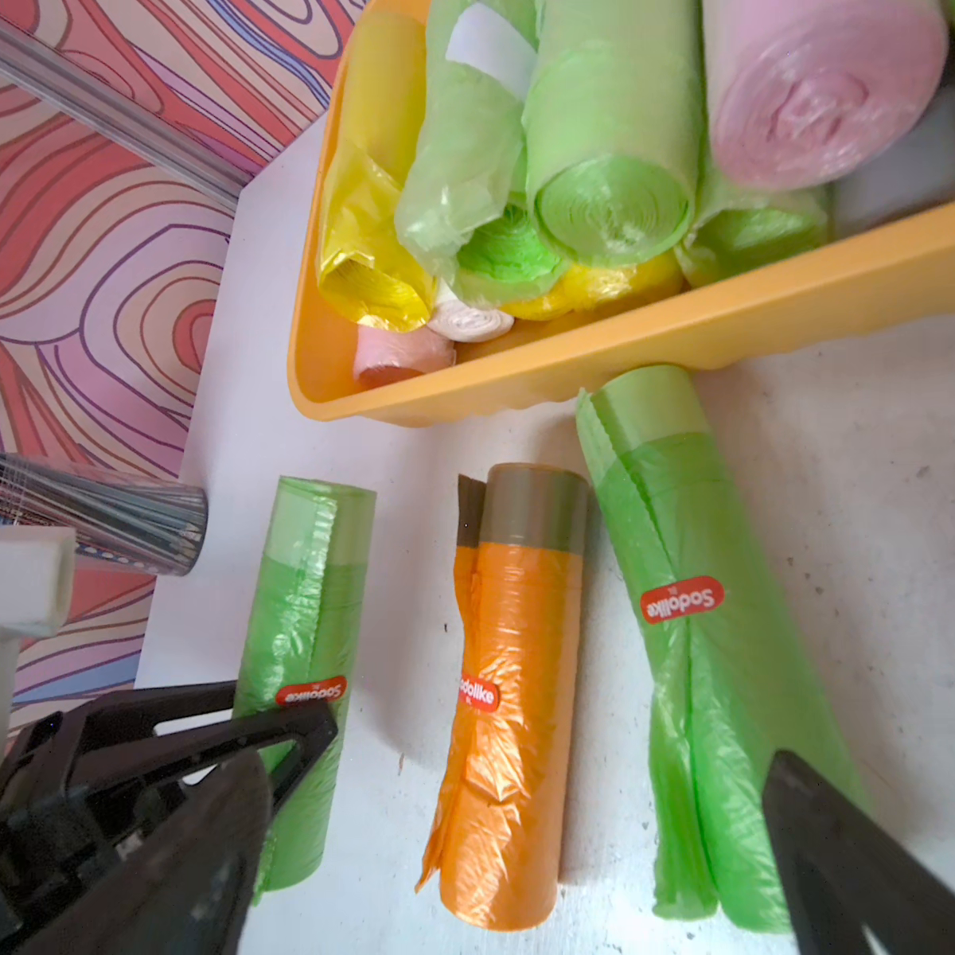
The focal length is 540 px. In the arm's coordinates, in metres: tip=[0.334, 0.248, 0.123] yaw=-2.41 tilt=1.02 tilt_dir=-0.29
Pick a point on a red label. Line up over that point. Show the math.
Red label: pixel (696, 594)
Spot straight below the gripper: (685, 750)
Error right in the image ≈ 0.007 m
Error up in the image ≈ 0.038 m
Image right, in the arm's axes = (cos(yaw), sin(yaw)) = (cos(-2.41), sin(-2.41)) = (-0.744, -0.668)
Image up, in the arm's axes = (-sin(yaw), cos(yaw)) = (0.668, -0.744)
Move = error right * image right + error up * image up = 0.007 * (-0.744, -0.668) + 0.038 * (0.668, -0.744) = (0.020, -0.033) m
New position = tip + move = (0.334, 0.248) + (0.020, -0.033) = (0.354, 0.215) m
Length of the move = sqrt(0.020^2 + (-0.033)^2) = 0.039 m
Lined up before moving (within 0.02 m)? 0.039 >= 0.02, so no
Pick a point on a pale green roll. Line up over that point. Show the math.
Pale green roll: pixel (617, 87)
Spot straight below the gripper: (685, 750)
Error right in the image ≈ 0.024 m, ignoring height (the point only appears left of the landing spot because of the viewpoint)
Error up in the image ≈ 0.153 m
Image right, in the arm's axes = (cos(yaw), sin(yaw)) = (cos(-2.41), sin(-2.41)) = (-0.744, -0.668)
Image up, in the arm's axes = (-sin(yaw), cos(yaw)) = (0.668, -0.744)
Move = error right * image right + error up * image up = 0.024 * (-0.744, -0.668) + 0.153 * (0.668, -0.744) = (0.084, -0.130) m
New position = tip + move = (0.334, 0.248) + (0.084, -0.130) = (0.418, 0.118) m
Length of the move = sqrt(0.084^2 + (-0.130)^2) = 0.155 m
Lined up before moving (within 0.02 m)? 0.155 >= 0.02, so no
